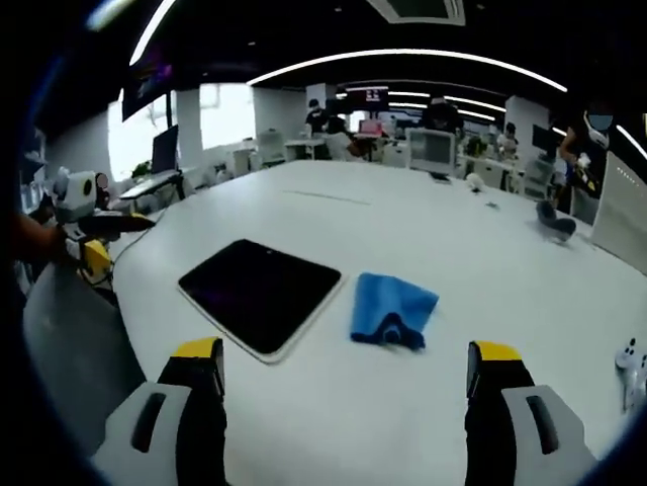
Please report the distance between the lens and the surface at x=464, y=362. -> 16.8 centimetres, roughly.
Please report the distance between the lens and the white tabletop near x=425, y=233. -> 40.6 centimetres, roughly.
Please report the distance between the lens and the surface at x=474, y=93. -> 376.5 centimetres, roughly.
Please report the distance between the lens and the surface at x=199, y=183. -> 410.2 centimetres, roughly.
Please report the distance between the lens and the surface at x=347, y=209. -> 51.8 centimetres, roughly.
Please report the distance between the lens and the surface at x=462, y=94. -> 398.7 centimetres, roughly.
